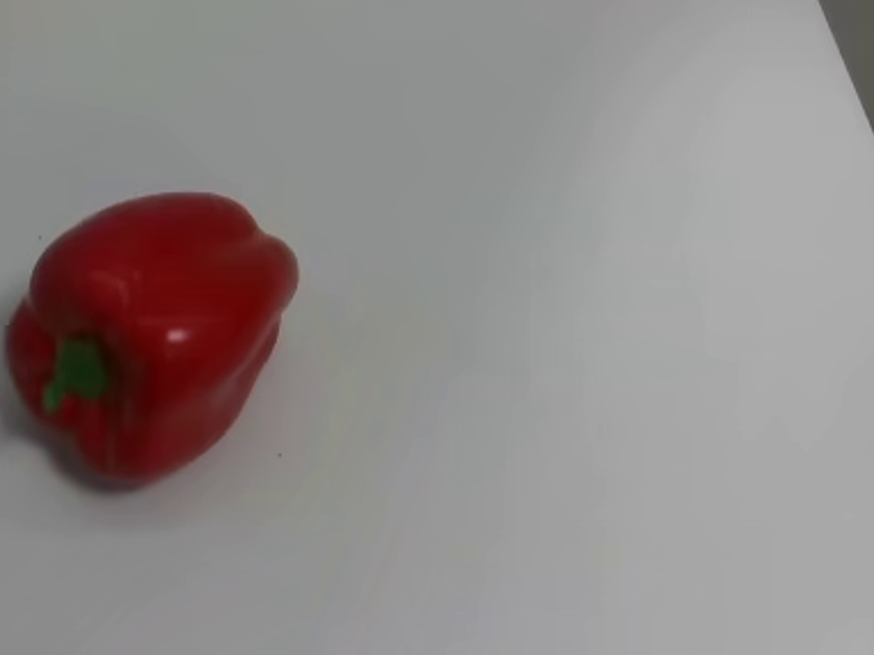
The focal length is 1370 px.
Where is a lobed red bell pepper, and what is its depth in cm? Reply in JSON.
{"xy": [154, 333], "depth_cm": 37.2}
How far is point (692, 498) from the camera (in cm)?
42.3
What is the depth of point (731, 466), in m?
0.432
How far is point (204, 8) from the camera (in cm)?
55.9
